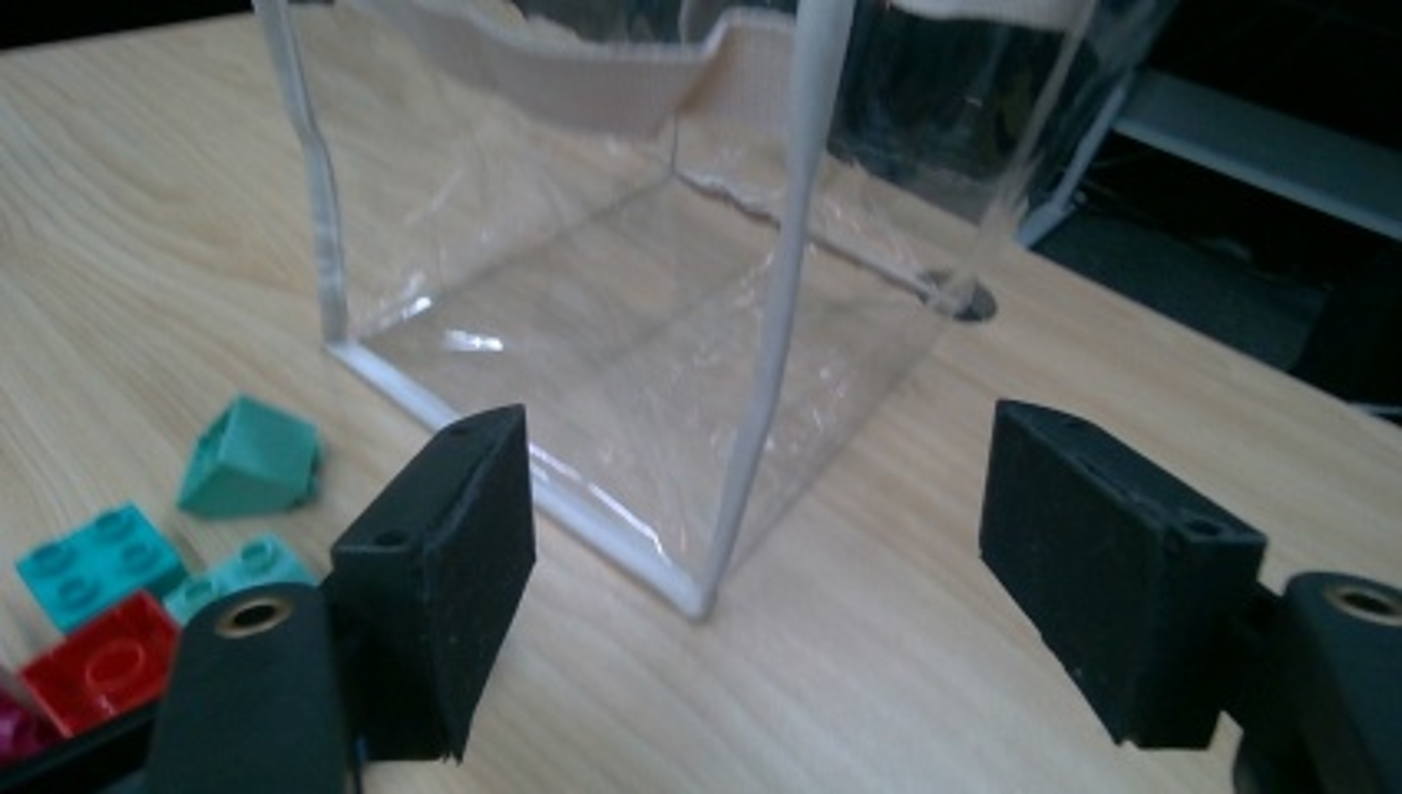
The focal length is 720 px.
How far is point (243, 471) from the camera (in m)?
0.24
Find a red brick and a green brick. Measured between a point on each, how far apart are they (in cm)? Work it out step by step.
Red brick: at (100, 656), depth ≈ 19.4 cm
Green brick: at (252, 458), depth ≈ 24.5 cm
Difference across the image ≈ 5.1 cm
Depth difference = 24.5 − 19.4 = 5.1 cm
Straight-line distance = √(difference across the image² + depth difference²) = √(5.1² + 5.1²) = 7.2 cm
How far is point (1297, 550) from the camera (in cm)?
30.8
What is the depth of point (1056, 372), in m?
0.37
